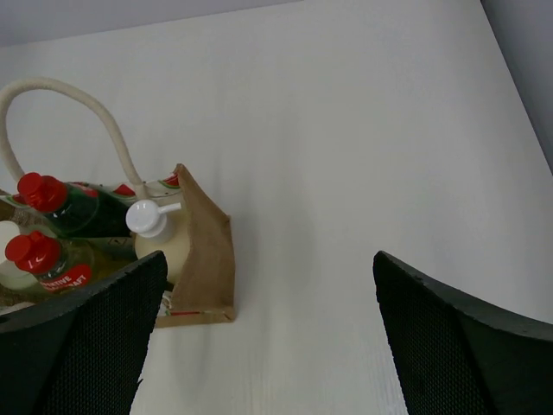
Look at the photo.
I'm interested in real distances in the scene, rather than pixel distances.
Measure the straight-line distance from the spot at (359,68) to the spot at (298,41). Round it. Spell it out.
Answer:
twelve centimetres
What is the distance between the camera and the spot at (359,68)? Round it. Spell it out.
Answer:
fifty-three centimetres
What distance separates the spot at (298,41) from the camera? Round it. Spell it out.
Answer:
fifty-eight centimetres
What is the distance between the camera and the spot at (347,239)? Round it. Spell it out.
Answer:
forty-three centimetres
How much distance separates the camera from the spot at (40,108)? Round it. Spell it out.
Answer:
sixty centimetres
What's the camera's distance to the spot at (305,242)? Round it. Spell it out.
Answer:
forty-three centimetres
